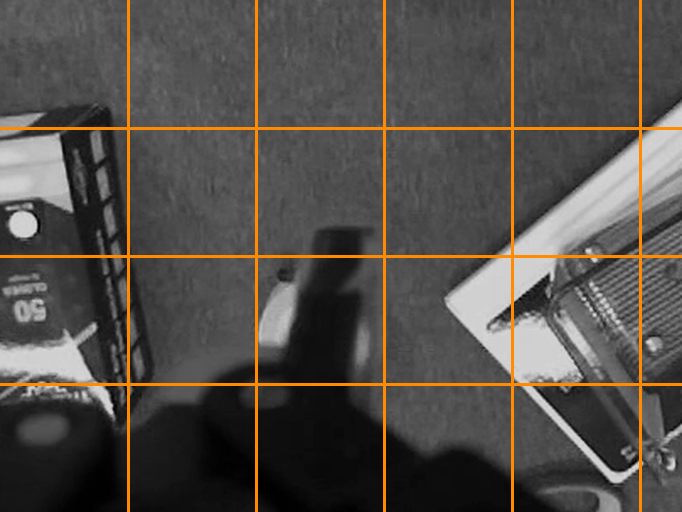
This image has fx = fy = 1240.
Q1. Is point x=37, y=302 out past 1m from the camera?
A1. no

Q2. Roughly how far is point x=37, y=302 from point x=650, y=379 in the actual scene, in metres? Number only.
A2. 0.274

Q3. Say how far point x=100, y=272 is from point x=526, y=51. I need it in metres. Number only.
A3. 0.207

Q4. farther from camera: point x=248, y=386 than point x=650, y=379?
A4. no

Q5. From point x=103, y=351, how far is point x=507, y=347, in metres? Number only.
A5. 0.181

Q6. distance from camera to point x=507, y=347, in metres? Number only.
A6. 0.580

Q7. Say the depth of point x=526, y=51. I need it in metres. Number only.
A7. 0.539

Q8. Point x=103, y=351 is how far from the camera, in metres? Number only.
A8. 0.546

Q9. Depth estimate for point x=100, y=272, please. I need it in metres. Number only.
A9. 0.542

